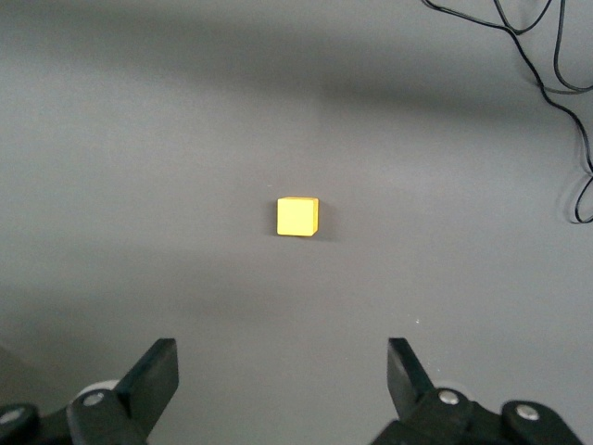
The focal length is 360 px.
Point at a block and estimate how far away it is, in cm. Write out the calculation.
Location: (297, 216)
Edge pixels: (297, 197), (297, 235)
Size in pixels = 235 − 197 = 38 px
Actual size ≈ 5.3 cm
Depth = focal length × actual size / size in pixels = 360 × 5.3 / 38 = 50.2 cm
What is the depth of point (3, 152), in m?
0.561
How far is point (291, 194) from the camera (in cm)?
53.8
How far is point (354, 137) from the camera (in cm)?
52.2
